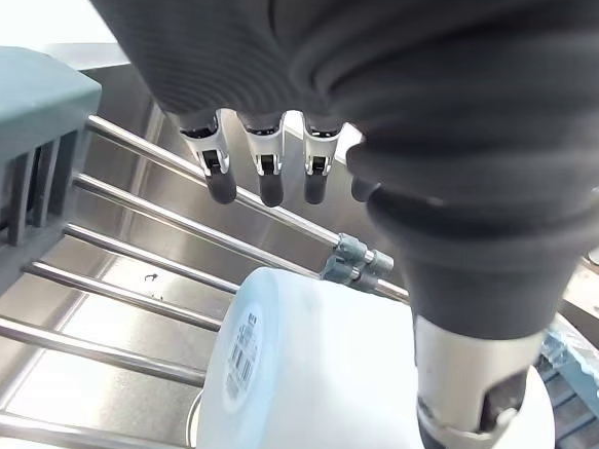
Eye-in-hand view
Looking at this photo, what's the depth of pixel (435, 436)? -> 7.2 centimetres
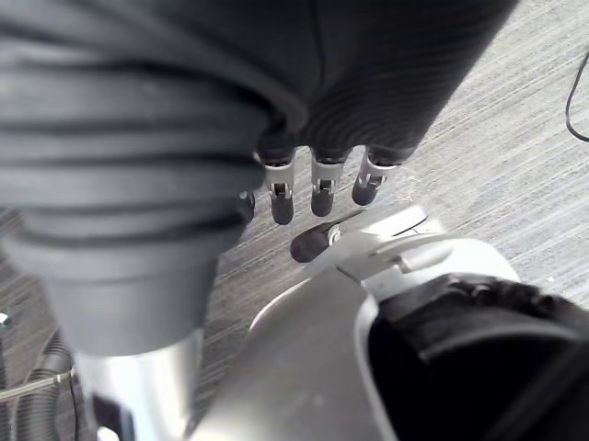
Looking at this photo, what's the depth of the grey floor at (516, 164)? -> 49.0 centimetres
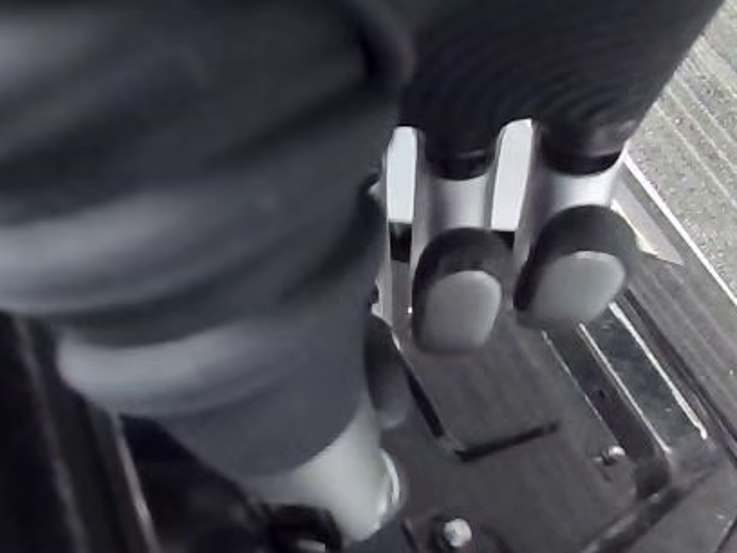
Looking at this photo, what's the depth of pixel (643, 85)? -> 8.1 centimetres
